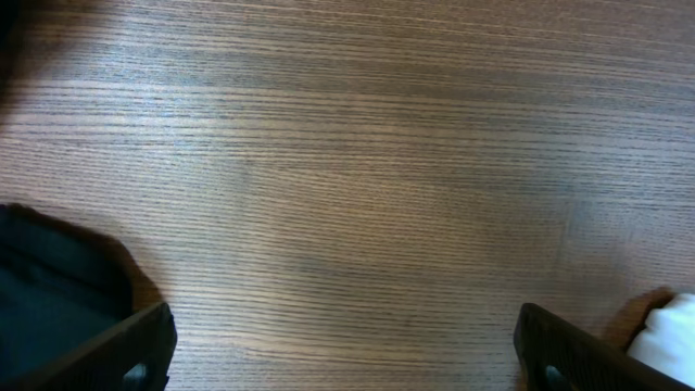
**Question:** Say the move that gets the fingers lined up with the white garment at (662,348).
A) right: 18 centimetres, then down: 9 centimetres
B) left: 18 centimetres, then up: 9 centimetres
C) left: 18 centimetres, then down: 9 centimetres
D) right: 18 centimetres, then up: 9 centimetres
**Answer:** A

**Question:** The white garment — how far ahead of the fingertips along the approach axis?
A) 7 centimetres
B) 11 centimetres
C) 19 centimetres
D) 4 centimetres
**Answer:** A

